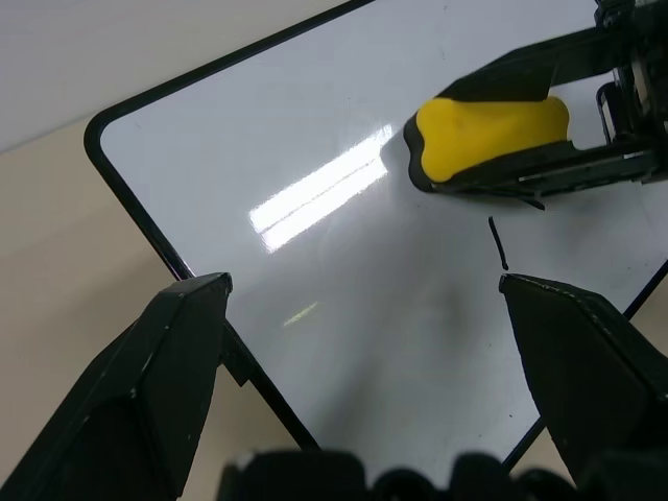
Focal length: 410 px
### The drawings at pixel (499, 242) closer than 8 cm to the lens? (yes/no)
No.

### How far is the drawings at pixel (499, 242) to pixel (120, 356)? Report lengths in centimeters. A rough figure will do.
The distance is about 14 cm.

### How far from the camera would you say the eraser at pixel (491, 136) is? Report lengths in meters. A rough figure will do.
Depth: 0.15 m.

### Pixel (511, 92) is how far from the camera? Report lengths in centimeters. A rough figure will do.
Maybe 15 cm.

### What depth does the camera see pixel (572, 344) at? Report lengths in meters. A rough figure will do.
Looks like 0.08 m.

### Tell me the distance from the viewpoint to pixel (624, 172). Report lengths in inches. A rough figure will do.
It's about 6 in away.

